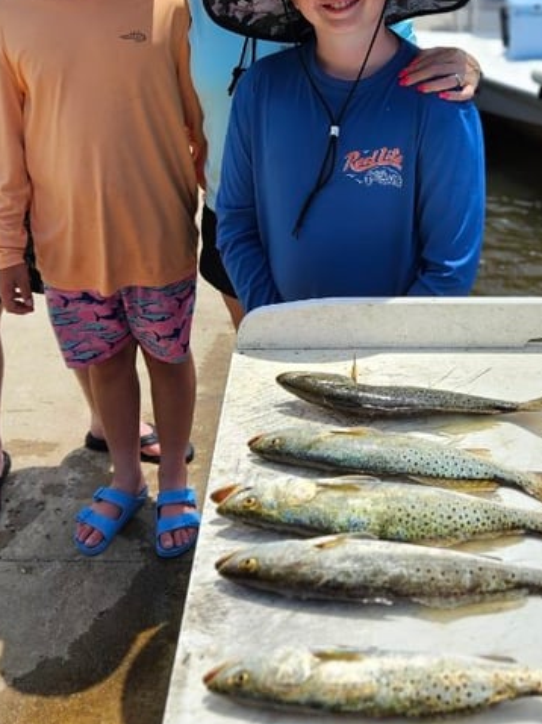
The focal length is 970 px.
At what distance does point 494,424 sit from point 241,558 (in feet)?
2.54

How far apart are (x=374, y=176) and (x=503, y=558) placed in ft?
3.78

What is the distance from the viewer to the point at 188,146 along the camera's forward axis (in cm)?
339

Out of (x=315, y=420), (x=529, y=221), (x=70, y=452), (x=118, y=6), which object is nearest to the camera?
(x=315, y=420)

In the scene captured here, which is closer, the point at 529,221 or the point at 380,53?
the point at 380,53

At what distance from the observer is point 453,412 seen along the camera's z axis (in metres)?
2.46

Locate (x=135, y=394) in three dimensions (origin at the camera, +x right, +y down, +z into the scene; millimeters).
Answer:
(-534, 122, 3934)

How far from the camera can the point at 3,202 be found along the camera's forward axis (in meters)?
3.30

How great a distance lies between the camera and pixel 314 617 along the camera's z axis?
194 cm

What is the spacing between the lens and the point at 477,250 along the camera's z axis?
2859mm

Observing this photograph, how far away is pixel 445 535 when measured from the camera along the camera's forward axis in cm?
208

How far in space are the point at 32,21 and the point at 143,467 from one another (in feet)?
7.07

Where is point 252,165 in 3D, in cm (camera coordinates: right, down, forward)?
(-6, -59, 286)

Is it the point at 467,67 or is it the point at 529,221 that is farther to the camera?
the point at 529,221

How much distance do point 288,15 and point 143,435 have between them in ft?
7.70

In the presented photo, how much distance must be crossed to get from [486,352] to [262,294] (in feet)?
2.41

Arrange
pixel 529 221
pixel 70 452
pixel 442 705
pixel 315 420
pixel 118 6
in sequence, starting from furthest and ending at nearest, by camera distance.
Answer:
pixel 529 221 → pixel 70 452 → pixel 118 6 → pixel 315 420 → pixel 442 705

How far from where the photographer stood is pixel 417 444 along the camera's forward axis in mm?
2308

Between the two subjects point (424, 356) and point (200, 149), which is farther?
point (200, 149)

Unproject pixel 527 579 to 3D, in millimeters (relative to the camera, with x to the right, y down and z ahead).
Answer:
(511, 428, 1936)

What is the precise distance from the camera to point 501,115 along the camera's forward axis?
982cm

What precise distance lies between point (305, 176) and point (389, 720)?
1.54m

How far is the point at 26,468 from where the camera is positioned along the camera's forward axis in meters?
4.51
